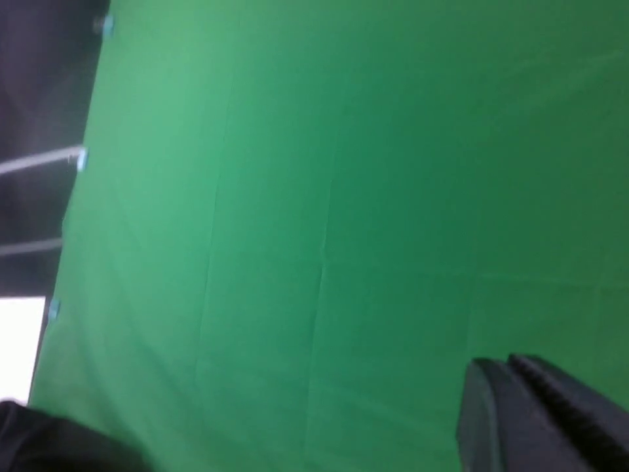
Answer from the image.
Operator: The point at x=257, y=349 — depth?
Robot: 82.8 centimetres
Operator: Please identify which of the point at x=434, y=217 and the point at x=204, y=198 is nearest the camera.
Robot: The point at x=434, y=217
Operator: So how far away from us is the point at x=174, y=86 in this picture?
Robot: 95.4 centimetres
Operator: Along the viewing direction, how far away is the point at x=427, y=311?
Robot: 74.1 centimetres
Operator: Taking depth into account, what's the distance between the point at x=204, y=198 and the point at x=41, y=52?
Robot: 39.1 centimetres
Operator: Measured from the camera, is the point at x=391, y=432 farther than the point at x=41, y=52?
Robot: No
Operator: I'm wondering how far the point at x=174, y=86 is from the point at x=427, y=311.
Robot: 53.9 centimetres
